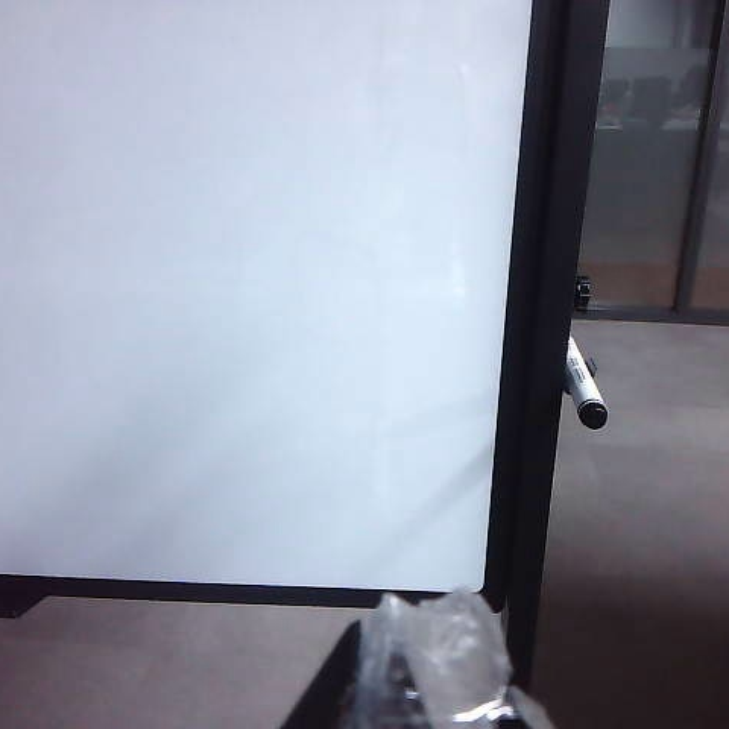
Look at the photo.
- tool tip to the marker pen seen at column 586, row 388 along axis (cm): 26.8
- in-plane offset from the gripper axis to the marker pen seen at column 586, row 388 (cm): right by 8.9, down by 13.7
